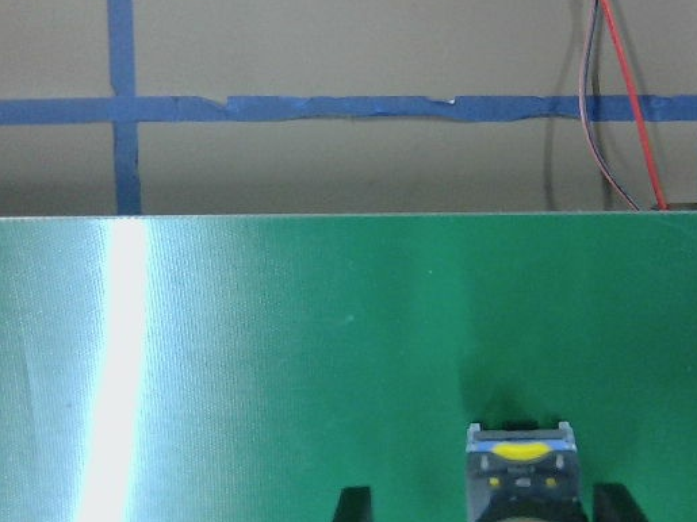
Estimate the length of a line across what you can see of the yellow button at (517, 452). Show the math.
True size ≈ 1.5 cm
Edges: (493, 452), (548, 452)
Size in pixels = 548 − 493 = 55 px
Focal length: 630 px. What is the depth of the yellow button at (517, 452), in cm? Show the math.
Distance = focal length × true size ÷ size in pixels = 630 × 1.5 ÷ 55 = 17.2 cm
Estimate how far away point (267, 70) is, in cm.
24.5
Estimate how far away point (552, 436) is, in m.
0.182
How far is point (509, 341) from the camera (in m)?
0.188
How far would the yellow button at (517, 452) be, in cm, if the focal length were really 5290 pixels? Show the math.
Distance = focal length × true size ÷ size in pixels = 5290 × 1.5 ÷ 55 = 144.3 cm
